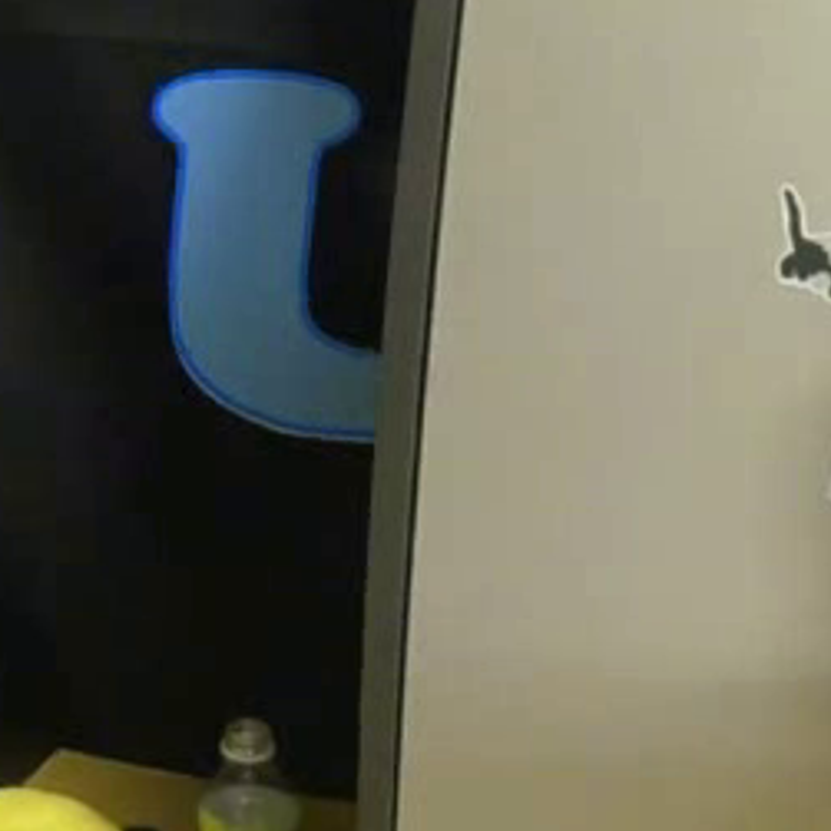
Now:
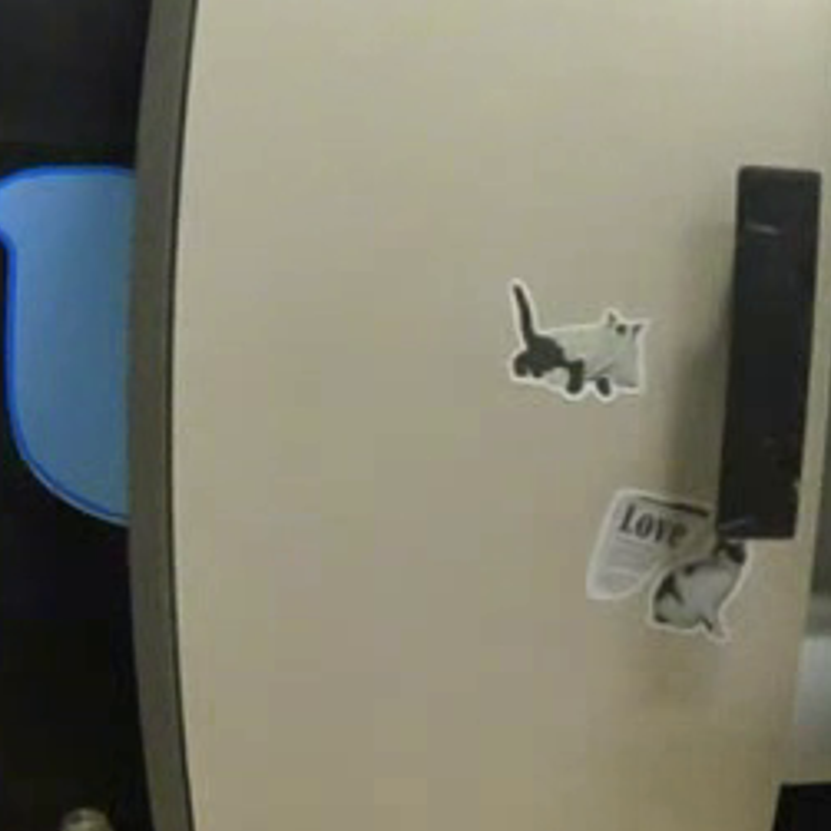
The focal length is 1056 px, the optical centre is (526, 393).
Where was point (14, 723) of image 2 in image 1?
[155, 633]
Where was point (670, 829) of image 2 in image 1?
out of view
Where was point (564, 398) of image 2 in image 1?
[825, 302]
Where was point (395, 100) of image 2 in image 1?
[674, 7]
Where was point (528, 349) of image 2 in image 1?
[795, 252]
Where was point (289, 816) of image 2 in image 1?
[488, 720]
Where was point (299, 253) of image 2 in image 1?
[573, 149]
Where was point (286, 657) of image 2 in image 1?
[522, 554]
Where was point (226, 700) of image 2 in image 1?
[454, 597]
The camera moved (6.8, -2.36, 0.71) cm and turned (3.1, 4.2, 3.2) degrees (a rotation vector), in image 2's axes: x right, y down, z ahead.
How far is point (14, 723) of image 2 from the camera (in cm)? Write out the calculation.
In image 1: (155, 633)
Lens distortion: too large to triangulate
Depth ≈ 76.7 cm
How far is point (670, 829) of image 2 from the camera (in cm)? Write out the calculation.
In image 1: out of view, so can't triangulate
Depth ≈ 41.5 cm
